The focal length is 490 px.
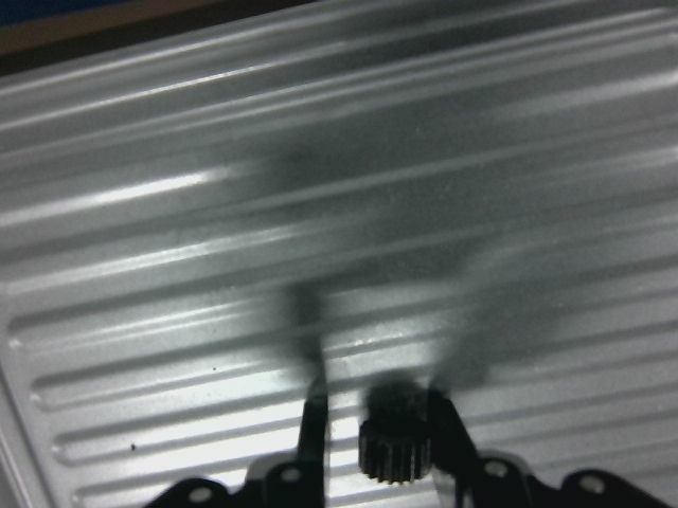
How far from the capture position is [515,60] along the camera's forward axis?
133 mm

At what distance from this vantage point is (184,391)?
15.6cm

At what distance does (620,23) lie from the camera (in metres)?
0.130

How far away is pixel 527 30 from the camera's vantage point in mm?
131

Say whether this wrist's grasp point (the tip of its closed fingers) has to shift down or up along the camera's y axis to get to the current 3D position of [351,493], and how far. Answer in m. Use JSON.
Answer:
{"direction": "down", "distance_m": 0.023}

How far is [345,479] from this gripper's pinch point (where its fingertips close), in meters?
0.021

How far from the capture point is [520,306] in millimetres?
149

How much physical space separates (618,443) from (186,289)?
14.7 cm

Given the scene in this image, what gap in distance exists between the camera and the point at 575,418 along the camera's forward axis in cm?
15.8

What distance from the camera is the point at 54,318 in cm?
15.1

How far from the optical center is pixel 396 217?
0.143 m

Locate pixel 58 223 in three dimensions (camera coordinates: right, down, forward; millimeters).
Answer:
(-83, -9, 144)

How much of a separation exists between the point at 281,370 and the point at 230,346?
18 mm

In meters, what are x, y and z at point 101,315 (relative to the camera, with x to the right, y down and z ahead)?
(-0.073, 0.019, 0.151)

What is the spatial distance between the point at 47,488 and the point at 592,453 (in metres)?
0.181

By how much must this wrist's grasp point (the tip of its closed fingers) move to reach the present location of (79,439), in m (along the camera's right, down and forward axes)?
(-0.097, 0.003, 0.000)

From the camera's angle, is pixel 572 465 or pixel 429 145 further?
pixel 572 465

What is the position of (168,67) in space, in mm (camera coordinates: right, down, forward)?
(-47, -51, 133)

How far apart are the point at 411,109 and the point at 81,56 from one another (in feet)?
0.300

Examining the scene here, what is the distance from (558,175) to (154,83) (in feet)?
0.379

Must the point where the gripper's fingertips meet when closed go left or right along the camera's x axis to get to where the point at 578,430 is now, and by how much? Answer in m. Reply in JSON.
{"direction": "right", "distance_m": 0.065}

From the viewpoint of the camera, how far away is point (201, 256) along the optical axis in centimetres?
14.6

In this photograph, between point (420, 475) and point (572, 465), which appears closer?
point (420, 475)

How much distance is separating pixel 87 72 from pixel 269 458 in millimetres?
128
